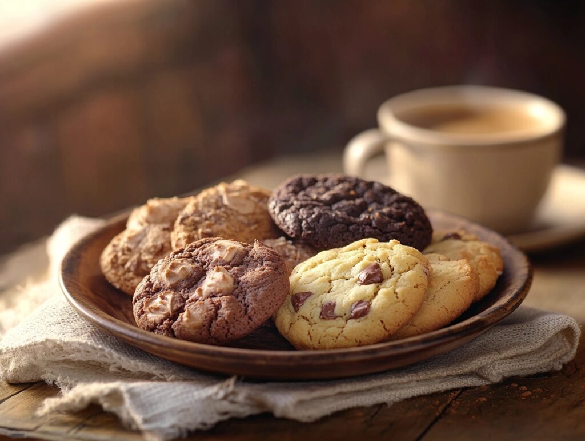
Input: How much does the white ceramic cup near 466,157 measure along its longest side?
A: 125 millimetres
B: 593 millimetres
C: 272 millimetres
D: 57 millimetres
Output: A: 125 millimetres
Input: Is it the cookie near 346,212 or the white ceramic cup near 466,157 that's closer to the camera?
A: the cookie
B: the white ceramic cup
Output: A: the cookie
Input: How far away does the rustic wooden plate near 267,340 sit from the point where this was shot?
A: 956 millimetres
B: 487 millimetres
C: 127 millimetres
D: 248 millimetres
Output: B: 487 millimetres
